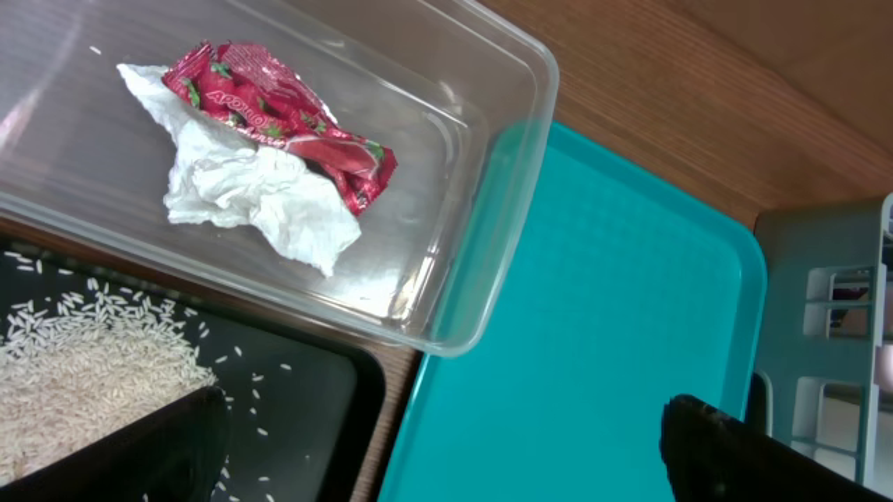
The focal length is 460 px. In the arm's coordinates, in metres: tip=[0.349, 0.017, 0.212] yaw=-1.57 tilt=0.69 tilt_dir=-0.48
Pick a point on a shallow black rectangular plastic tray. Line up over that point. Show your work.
Shallow black rectangular plastic tray: pixel (317, 406)
Where the gripper would land: (325, 347)
Error right in the picture ~ -0.003 m
Error up in the picture ~ -0.037 m
Picture right, in the arm's axes = (cos(yaw), sin(yaw)) = (cos(-1.57), sin(-1.57)) = (0.001, -1.000)
Picture up, in the arm's axes = (-sin(yaw), cos(yaw)) = (1.000, 0.001)
Move = error right * picture right + error up * picture up = -0.003 * (0.001, -1.000) + (-0.037) * (1.000, 0.001) = (-0.037, 0.003) m
Target = tip + move = (0.349, 0.017) + (-0.037, 0.003) = (0.312, 0.020) m
Length of the move = sqrt((-0.037)**2 + 0.003**2) = 0.037 m
Already lined up (within 0.02 m)? 0.037 >= 0.02, so no
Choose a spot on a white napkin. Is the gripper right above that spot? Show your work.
White napkin: pixel (243, 183)
Where the gripper would land: (325, 347)
Error right in the picture ~ -0.054 m
Error up in the picture ~ 0.095 m
Picture right, in the arm's axes = (cos(yaw), sin(yaw)) = (cos(-1.57), sin(-1.57)) = (0.001, -1.000)
Picture up, in the arm's axes = (-sin(yaw), cos(yaw)) = (1.000, 0.001)
Move = error right * picture right + error up * picture up = -0.054 * (0.001, -1.000) + 0.095 * (1.000, 0.001) = (0.095, 0.054) m
Target = tip + move = (0.349, 0.017) + (0.095, 0.054) = (0.444, 0.071) m
Length of the move = sqrt(0.095**2 + 0.054**2) = 0.109 m
Lined up (within 0.02 m)? 0.109 >= 0.02, so no
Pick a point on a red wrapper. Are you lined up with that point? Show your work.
Red wrapper: pixel (230, 81)
Where the gripper would land: (325, 347)
Error right in the picture ~ -0.064 m
Error up in the picture ~ 0.150 m
Picture right, in the arm's axes = (cos(yaw), sin(yaw)) = (cos(-1.57), sin(-1.57)) = (0.001, -1.000)
Picture up, in the arm's axes = (-sin(yaw), cos(yaw)) = (1.000, 0.001)
Move = error right * picture right + error up * picture up = -0.064 * (0.001, -1.000) + 0.150 * (1.000, 0.001) = (0.150, 0.064) m
Target = tip + move = (0.349, 0.017) + (0.150, 0.064) = (0.499, 0.081) m
Length of the move = sqrt(0.150**2 + 0.064**2) = 0.163 m
Lined up (within 0.02 m)? 0.163 >= 0.02, so no
